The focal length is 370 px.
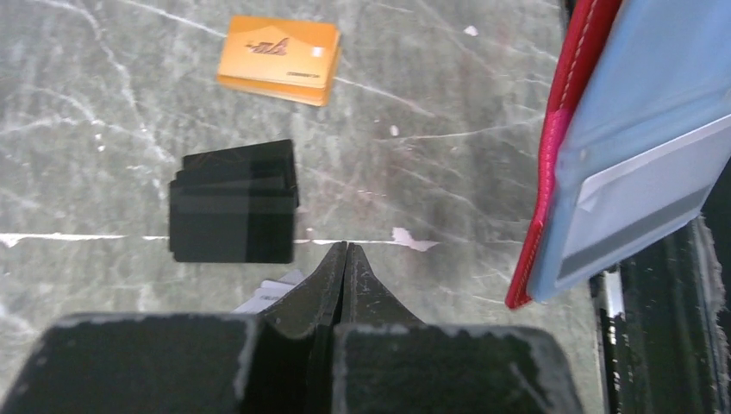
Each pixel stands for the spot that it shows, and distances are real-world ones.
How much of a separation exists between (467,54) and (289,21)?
0.477 ft

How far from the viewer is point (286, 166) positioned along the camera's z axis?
0.907 feet

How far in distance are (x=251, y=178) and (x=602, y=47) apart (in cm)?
23.5

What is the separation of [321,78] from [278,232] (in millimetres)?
121

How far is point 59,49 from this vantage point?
1.011 feet

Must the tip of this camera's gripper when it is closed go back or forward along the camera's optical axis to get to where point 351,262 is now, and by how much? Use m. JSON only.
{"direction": "back", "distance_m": 0.030}

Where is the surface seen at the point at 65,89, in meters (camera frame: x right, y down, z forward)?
(-0.243, -0.098, 0.299)

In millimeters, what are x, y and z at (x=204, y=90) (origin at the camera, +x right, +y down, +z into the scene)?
(-127, -95, 295)

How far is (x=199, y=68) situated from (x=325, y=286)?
27.1 centimetres

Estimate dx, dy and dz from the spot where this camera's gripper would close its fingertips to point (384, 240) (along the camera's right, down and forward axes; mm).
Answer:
(20, 4, 114)

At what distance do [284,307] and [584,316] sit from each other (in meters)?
0.238

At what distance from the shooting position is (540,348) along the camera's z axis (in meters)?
0.032

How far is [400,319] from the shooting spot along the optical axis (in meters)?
0.077

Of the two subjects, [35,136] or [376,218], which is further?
[35,136]

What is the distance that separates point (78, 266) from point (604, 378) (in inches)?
14.61

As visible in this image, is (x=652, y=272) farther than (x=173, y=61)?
No

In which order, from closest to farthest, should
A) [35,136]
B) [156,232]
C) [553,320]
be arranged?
1. [553,320]
2. [156,232]
3. [35,136]

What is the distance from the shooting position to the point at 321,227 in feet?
0.876

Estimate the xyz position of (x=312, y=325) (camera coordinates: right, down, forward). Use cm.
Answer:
(-1.0, 2.3, 7.4)

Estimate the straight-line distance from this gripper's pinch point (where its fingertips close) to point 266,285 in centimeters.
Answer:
13.0

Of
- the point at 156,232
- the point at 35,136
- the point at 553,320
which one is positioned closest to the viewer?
the point at 553,320

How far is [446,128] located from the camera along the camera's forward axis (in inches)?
11.03

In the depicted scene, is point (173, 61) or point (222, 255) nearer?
point (222, 255)

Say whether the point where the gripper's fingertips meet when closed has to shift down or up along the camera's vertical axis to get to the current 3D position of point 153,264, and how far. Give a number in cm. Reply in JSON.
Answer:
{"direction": "down", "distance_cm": 2.2}

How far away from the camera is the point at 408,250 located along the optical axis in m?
0.261

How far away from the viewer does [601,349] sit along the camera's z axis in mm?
243

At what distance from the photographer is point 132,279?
0.264 m
